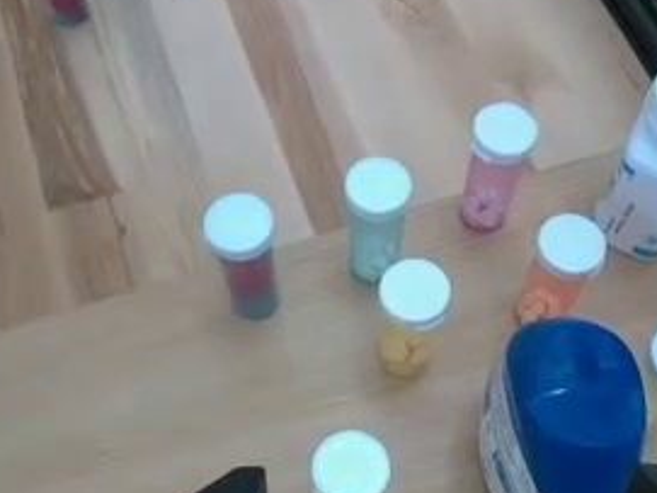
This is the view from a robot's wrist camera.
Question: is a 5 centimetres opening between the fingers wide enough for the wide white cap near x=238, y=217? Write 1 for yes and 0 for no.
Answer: 1

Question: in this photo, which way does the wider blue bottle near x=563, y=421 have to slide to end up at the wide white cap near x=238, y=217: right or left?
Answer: left

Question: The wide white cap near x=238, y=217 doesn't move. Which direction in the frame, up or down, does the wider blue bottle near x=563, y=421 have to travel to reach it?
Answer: up

